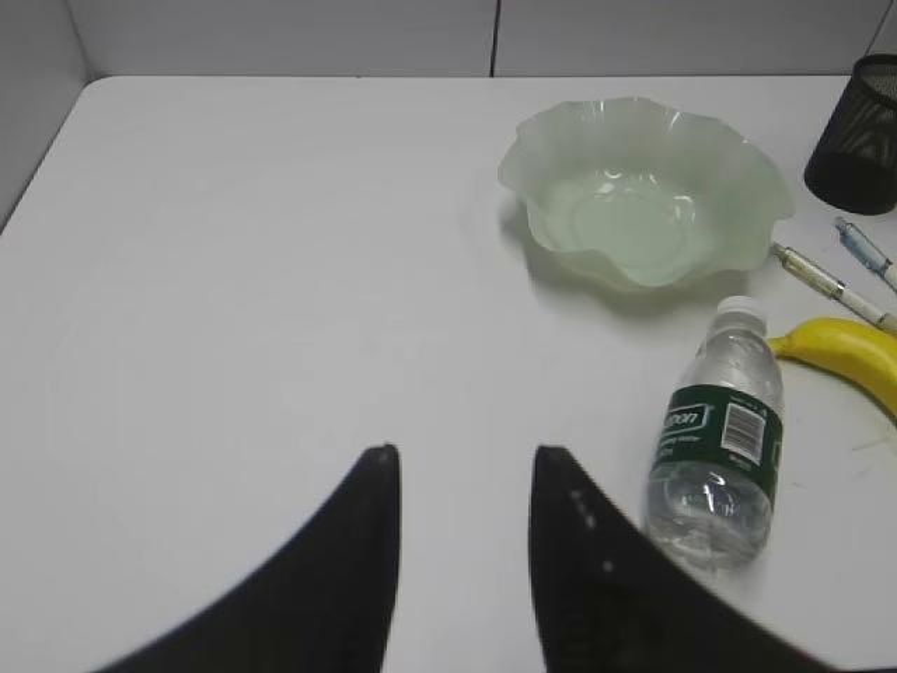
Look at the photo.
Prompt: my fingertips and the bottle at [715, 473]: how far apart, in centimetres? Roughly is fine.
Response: 26 centimetres

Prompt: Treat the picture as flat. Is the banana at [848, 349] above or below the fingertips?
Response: above

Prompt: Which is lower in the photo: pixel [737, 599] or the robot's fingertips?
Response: pixel [737, 599]

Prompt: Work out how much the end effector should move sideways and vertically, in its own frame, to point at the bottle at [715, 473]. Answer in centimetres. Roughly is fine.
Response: 13 centimetres to the right, then 12 centimetres down

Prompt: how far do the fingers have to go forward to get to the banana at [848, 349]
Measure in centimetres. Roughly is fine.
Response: 30 centimetres

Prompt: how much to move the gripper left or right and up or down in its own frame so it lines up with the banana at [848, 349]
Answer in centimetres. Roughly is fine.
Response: 25 centimetres to the right, then 10 centimetres down

